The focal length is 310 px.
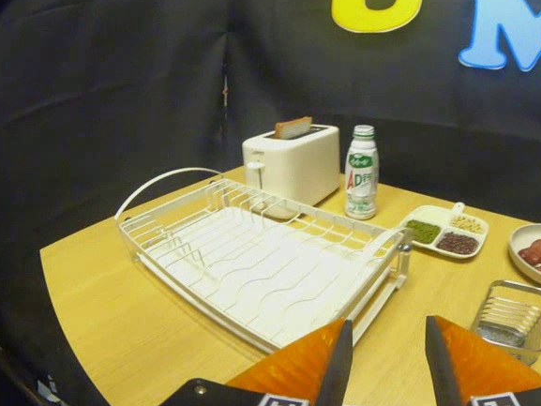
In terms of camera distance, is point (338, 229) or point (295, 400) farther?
point (338, 229)

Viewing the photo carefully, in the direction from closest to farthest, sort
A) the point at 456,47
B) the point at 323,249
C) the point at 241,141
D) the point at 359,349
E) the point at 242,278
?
the point at 359,349 < the point at 242,278 < the point at 323,249 < the point at 456,47 < the point at 241,141

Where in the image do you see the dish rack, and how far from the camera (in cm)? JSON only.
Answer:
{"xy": [254, 260], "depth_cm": 48.7}

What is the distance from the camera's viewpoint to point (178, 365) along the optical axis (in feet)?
0.999

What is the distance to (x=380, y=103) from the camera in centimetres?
73.1

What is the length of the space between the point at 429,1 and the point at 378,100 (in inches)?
13.60

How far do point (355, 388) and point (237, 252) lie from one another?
31.2 centimetres

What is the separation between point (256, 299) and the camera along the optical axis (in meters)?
0.399

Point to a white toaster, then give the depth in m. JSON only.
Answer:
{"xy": [292, 164], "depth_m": 0.540}

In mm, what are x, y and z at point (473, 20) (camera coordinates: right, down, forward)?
(418, -513, 483)

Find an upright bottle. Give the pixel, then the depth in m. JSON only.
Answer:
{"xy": [361, 172], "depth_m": 0.534}

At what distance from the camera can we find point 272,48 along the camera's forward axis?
0.885m

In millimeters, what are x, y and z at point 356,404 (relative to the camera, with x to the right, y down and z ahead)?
(58, 224, 231)

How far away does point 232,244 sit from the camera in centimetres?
53.5

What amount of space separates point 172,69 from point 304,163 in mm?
661

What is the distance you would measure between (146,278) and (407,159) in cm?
68.6

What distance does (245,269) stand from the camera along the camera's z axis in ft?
1.523

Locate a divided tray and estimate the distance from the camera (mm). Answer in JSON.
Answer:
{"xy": [446, 231], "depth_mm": 486}

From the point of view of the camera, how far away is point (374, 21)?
25.53 inches

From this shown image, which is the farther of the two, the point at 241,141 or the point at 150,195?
the point at 241,141

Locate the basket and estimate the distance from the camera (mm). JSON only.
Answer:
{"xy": [515, 319], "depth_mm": 237}

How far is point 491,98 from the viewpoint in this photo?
53.4 centimetres
